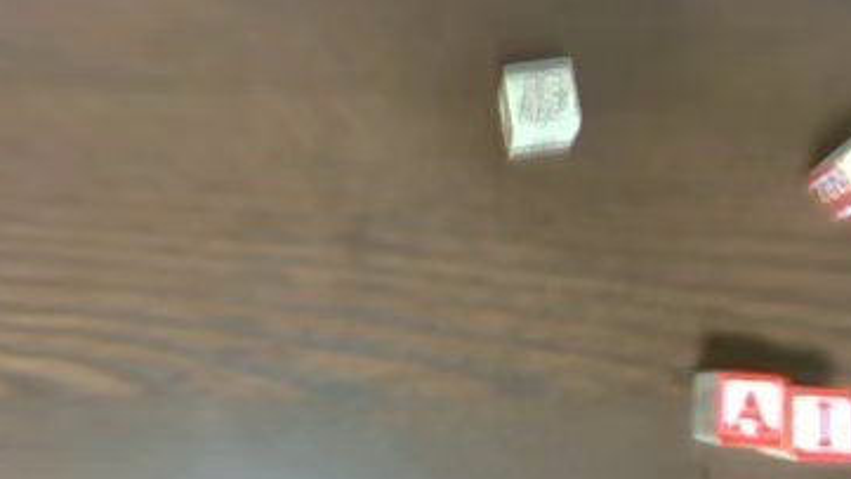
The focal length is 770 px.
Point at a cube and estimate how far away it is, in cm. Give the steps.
Position in the image: (538, 90)
Endpoints: (534, 63), (545, 152)
Span in the image = √((545 − 534)² + (152 − 63)²) = 90 px
Actual span ≈ 4.0 cm
Distance = focal length × actual span ÷ span in the image = 770 × 4.0 ÷ 90 = 34.2 cm
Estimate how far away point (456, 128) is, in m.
0.364
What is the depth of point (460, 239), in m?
0.357
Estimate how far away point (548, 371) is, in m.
0.350
